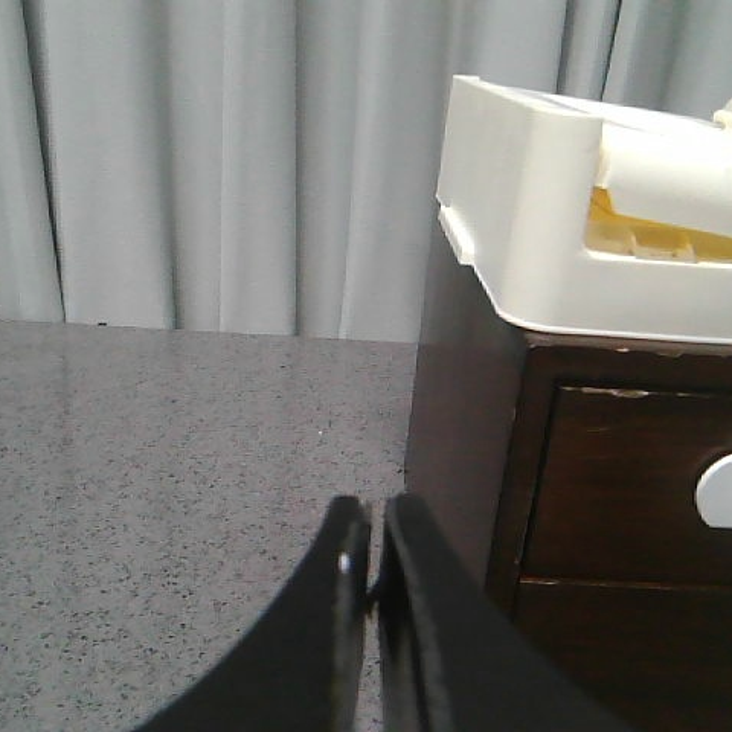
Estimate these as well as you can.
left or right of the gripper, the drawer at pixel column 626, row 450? right
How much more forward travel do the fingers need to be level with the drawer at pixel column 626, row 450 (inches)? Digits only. 5.4
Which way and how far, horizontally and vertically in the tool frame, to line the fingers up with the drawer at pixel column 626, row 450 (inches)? 3.5 to the right and 2.3 down
